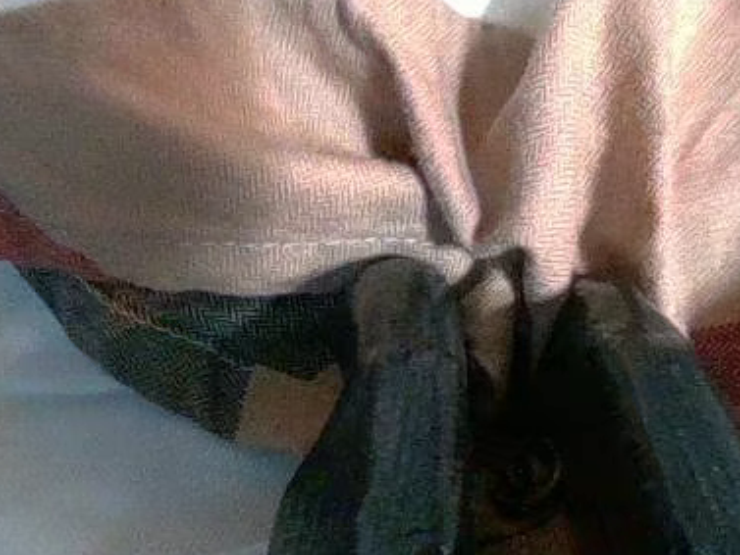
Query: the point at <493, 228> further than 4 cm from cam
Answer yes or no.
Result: yes
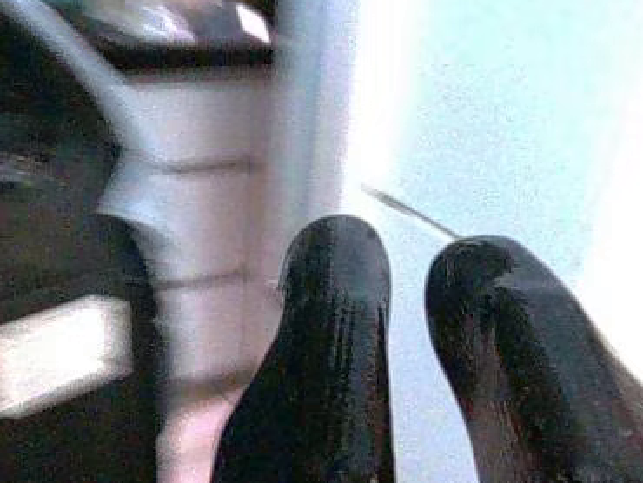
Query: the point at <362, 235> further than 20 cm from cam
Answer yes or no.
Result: no
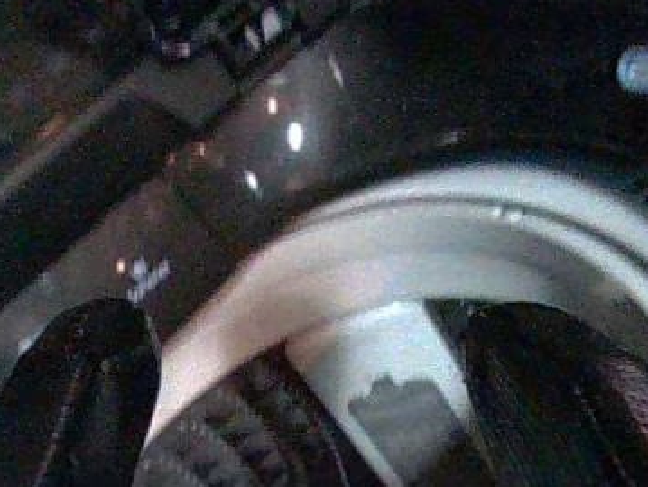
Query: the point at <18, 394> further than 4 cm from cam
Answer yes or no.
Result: yes
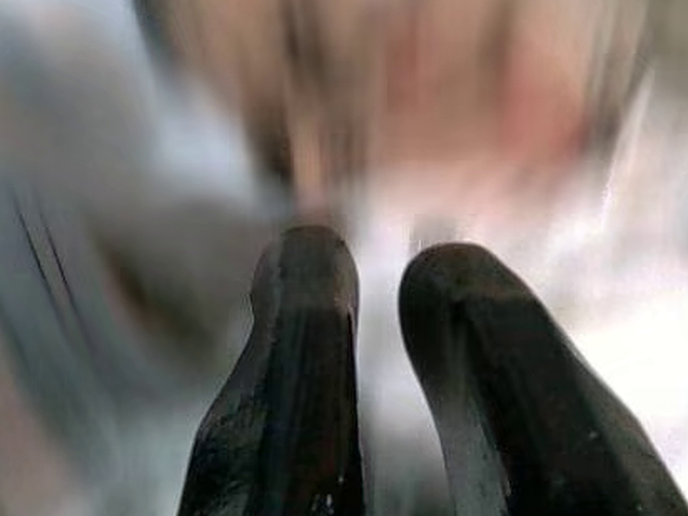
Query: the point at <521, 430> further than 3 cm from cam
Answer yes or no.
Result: yes
